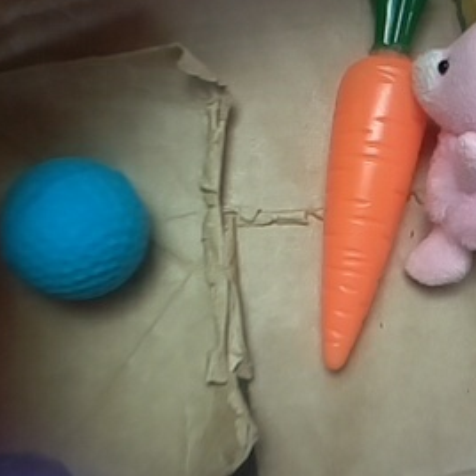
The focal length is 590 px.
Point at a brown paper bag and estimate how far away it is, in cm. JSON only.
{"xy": [462, 388], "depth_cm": 19.0}
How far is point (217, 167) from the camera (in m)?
0.19
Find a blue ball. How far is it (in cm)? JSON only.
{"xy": [73, 226], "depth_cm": 15.6}
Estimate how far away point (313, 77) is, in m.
0.19
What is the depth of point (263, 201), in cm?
19.2
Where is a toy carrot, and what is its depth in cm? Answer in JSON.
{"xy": [364, 192], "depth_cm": 17.4}
